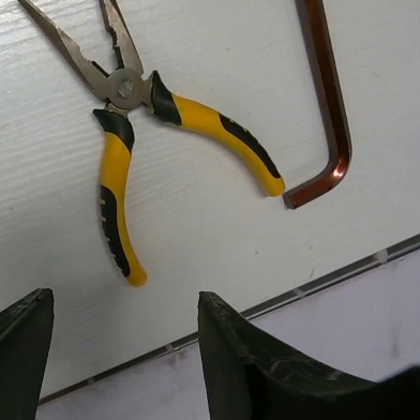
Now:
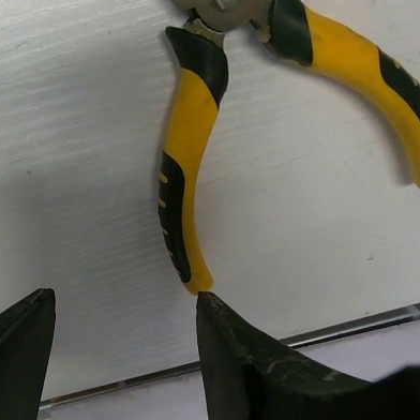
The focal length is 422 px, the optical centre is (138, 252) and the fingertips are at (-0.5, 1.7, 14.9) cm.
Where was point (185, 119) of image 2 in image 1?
[111, 163]
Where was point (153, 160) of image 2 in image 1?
[95, 193]
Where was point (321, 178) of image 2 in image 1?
[207, 197]
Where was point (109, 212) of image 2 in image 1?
[68, 232]
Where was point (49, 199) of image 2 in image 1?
[26, 227]
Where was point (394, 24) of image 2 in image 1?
[229, 100]
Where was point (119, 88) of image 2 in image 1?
[68, 148]
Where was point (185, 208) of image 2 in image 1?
[119, 220]
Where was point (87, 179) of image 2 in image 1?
[51, 210]
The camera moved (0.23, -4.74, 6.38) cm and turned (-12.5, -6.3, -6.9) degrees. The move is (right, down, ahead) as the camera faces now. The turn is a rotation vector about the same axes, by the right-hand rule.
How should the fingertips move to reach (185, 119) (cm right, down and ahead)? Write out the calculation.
Same point in image 1: (111, 163)
Lens distortion: small
Corrected for the turn = (111, 163) rotated by (12.5, 6.3, 6.9) degrees = (175, 61)
Disparity in y = 61 - 119 = -58 px
Pixels from centre = 61 - 252 = -191 px
Depth = (focal length * move down - pixels from centre * move ahead) / disparity = (422 * (-4.74) - (-191) * 6.38) / (-58) = (-2000.28 - (-1218.58)) / (-58) = -781.7 / (-58) = 13.5 cm
Right of the camera = (x - centre x) * depth / focal length = (185 - 138) * 13.5 / 422 = 1.5 cm
Down from the camera = (y - centre y) * depth / focal length = (119 - 252) * 13.5 / 422 = -4.3 cm
Offset = (right, down, depth) - fingertips = (1.5, -4.3, 13.5) - (-0.5, 1.7, 14.9) = (2.0, -6.0, -1.4) cm
Between the fingers? no
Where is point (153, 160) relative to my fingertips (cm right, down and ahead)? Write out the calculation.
Same point in image 1: (95, 193)
Lens distortion: small
Corrected for the turn = (95, 193) rotated by (12.5, 6.3, 6.9) degrees = (154, 93)
Disparity in y = 93 - 160 = -67 px
Pixels from centre = 93 - 252 = -159 px
Depth = (focal length * move down - pixels from centre * move ahead) / disparity = (422 * (-4.74) - (-159) * 6.38) / (-67) = (-2000.28 - (-1014.42)) / (-67) = -985.86 / (-67) = 14.7 cm
Right of the camera = (x - centre x) * depth / focal length = (153 - 138) * 14.7 / 422 = 0.5 cm
Down from the camera = (y - centre y) * depth / focal length = (160 - 252) * 14.7 / 422 = -3.2 cm
Offset = (right, down, depth) - fingertips = (0.5, -3.2, 14.7) - (-0.5, 1.7, 14.9) = (1.0, -4.9, -0.2) cm
Between the fingers? no
